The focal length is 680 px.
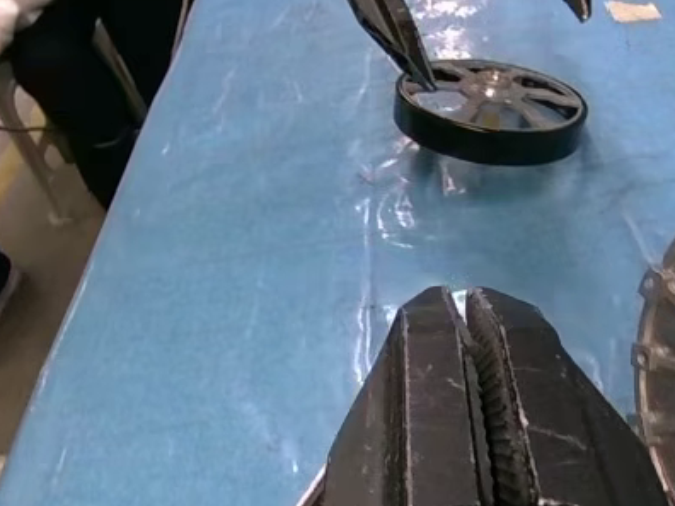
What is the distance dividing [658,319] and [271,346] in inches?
5.54

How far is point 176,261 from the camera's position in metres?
0.294

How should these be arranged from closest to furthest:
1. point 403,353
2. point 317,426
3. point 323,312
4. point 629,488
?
1. point 629,488
2. point 403,353
3. point 317,426
4. point 323,312

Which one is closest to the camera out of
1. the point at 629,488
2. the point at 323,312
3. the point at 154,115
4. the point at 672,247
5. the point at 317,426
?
the point at 629,488

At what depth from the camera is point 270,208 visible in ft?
1.002

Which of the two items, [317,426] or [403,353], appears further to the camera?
[317,426]

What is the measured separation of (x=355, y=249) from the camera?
27.6 cm

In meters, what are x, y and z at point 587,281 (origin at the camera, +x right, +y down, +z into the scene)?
(0.090, 0.011, 0.240)

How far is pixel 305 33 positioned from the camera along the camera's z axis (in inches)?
16.61

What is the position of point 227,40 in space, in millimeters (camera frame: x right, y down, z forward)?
(-71, -137, 440)

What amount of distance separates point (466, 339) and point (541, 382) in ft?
0.047

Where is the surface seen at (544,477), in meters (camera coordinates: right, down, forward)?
(0.018, 0.020, 0.059)

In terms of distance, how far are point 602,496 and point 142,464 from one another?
0.638 ft

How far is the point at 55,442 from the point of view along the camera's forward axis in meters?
0.240

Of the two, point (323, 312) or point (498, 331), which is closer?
point (498, 331)

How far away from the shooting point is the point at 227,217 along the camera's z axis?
30.8 cm

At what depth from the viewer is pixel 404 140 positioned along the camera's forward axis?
323 mm

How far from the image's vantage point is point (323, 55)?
0.397 m

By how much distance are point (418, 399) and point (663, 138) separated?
26.1 centimetres

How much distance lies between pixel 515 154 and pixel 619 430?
209 millimetres

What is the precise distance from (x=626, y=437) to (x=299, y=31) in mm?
397

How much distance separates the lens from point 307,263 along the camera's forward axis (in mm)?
276
